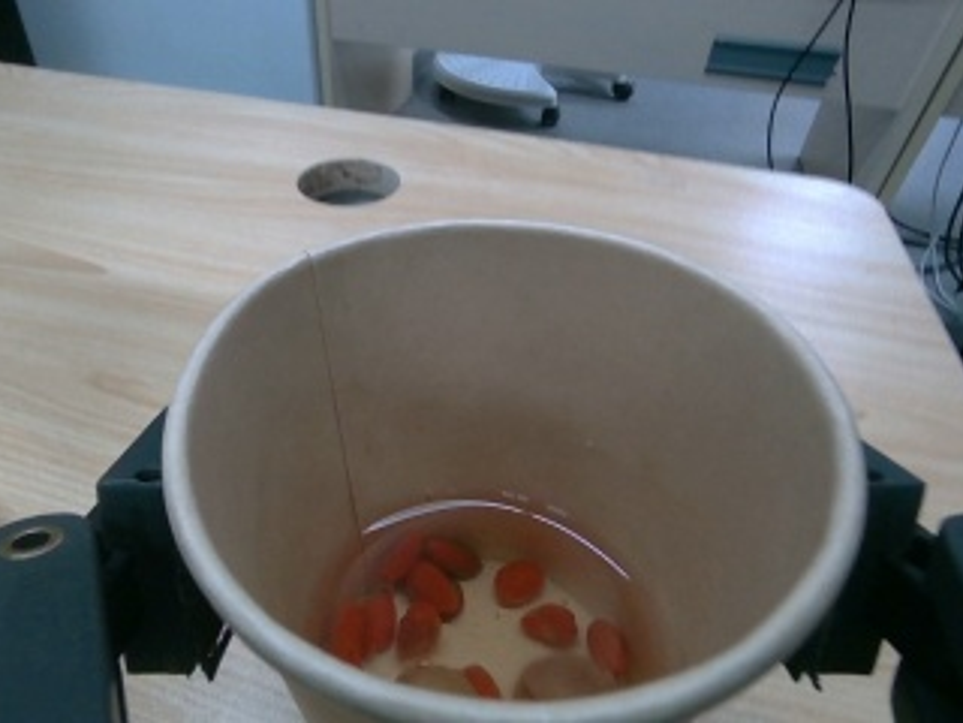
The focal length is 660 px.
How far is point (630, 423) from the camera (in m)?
0.106
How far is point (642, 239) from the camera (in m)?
0.285
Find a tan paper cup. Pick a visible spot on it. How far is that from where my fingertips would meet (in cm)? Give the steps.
Where the fingertips would meet: at (471, 399), depth: about 11.2 cm
Tan paper cup: at (458, 359), depth: about 11.5 cm
Forward = object depth - fingertip depth = 11.5 - 11.2 = 0.3 cm
Right of the fingertips: about -0.2 cm
Down from the fingertips: about -0.7 cm
Straight-line distance = sqrt(forward^2 + right^2 + down^2) = sqrt(0.3^2 + (-0.2)^2 + (-0.7)^2) = 0.8 cm
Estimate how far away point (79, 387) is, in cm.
20.8
